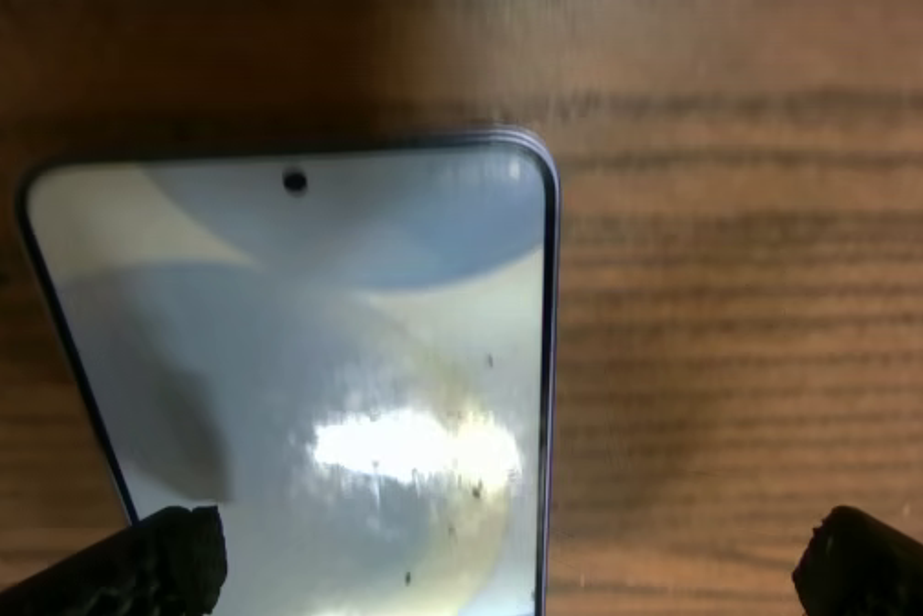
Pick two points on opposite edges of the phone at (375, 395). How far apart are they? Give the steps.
Physical size ~ 7.9 cm
Endpoints: (83, 395), (550, 395)
Size in the image = 550 - 83 = 467 px
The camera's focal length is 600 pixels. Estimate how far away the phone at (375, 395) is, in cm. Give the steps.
Depth = focal length * physical size / size in the image = 600 * 7.9 / 467 = 10.1 cm
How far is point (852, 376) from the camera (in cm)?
12.7
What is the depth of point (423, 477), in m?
0.113
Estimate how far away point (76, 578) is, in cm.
6.5
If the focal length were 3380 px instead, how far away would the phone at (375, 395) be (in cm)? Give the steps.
Depth = focal length * physical size / size in the image = 3380 * 7.9 / 467 = 57.2 cm
